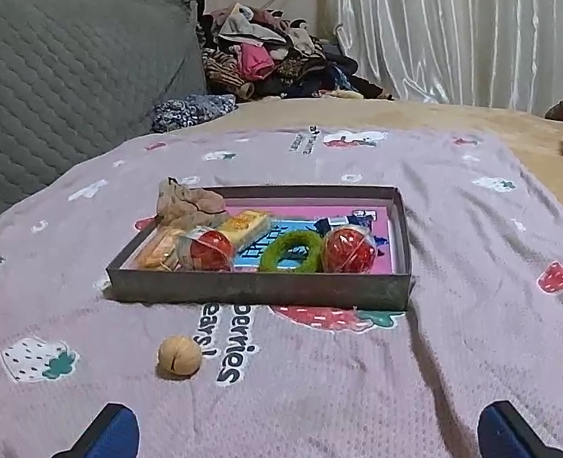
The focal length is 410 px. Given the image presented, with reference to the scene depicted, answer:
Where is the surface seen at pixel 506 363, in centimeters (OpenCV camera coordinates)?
(16.3, 9.4, 25.4)

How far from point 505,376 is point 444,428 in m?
0.068

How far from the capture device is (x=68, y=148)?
996 mm

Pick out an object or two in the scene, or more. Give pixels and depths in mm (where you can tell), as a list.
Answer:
- tray (262, 287): 373 mm
- ring (292, 251)
- walnut (178, 356): 282 mm
- blanket (382, 454): 202 mm

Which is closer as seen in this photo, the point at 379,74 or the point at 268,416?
the point at 268,416

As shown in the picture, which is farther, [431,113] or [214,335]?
[431,113]

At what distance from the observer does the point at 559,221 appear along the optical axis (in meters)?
0.479

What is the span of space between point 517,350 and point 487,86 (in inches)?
105.17

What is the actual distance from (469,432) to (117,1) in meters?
1.626

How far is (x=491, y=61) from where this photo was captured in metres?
2.340

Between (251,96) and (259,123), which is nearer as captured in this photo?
(259,123)

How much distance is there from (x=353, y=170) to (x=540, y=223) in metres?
0.318

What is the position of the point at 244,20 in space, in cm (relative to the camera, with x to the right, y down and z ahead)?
(-21.1, -112.7, 201.3)

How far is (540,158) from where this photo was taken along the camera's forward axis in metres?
0.802

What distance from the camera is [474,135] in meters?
0.954

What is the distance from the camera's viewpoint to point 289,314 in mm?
358

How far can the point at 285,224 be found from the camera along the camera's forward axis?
1.726 feet

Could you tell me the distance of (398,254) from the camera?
1.401 feet
